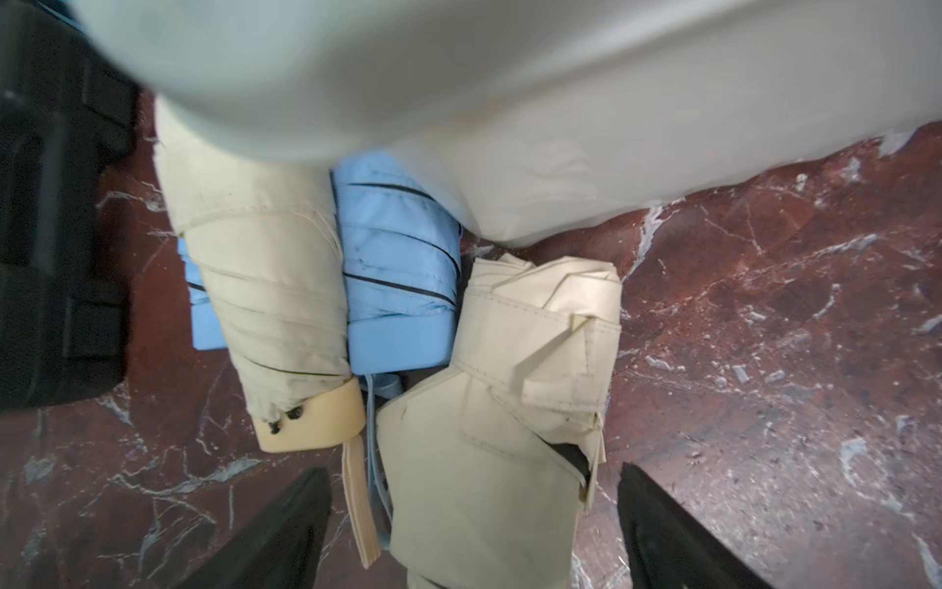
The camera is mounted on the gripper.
Cam view up-or-down from the tool axis for the light blue umbrella seen at (x=397, y=275): up
L/R of the light blue umbrella seen at (x=397, y=275) w.r.t. gripper: left
fingers to the cream umbrella seen at (x=488, y=434) forward along the tool axis: 0.8 inches
the light blue umbrella seen at (x=397, y=275) along-axis offset from the fingertips: 2.9 inches
